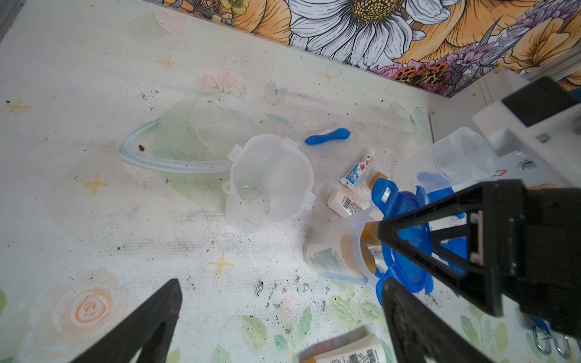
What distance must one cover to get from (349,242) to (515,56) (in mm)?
720

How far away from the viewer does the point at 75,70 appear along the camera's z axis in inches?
11.44

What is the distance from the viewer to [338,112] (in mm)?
439

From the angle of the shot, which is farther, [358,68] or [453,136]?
[358,68]

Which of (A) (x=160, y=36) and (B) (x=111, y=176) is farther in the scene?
(A) (x=160, y=36)

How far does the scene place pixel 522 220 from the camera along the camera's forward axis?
0.351 feet

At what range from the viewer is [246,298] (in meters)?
0.264

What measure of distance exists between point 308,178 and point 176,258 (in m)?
0.191

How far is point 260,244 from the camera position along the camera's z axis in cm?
29.2

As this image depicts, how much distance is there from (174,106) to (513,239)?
38.6 cm

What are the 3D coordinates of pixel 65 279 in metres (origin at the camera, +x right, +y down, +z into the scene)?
(-0.231, 0.103, 0.215)

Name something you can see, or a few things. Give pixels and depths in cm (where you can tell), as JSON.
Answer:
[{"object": "empty cup", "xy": [271, 178]}, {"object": "packed cup", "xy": [333, 254], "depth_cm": 23.2}]

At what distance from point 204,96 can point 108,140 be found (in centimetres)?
14.9

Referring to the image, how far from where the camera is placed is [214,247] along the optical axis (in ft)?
0.890

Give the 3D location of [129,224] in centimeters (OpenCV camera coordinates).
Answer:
(-18.9, 5.6, 25.0)

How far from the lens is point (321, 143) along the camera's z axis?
0.395 meters

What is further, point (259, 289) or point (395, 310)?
point (259, 289)

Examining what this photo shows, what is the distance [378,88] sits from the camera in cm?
51.7
